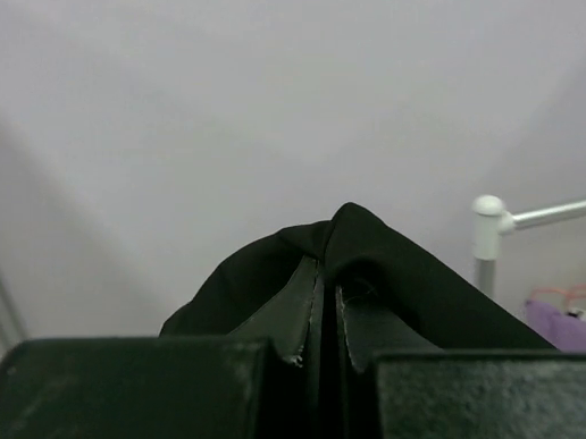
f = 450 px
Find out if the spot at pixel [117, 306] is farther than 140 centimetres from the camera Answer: No.
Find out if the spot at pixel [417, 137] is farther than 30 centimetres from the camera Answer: Yes.
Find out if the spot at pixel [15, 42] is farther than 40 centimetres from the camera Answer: Yes.
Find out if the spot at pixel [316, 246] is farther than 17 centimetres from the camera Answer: No.
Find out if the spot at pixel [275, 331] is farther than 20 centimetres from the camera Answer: No.
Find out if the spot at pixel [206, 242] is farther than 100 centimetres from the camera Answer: No.
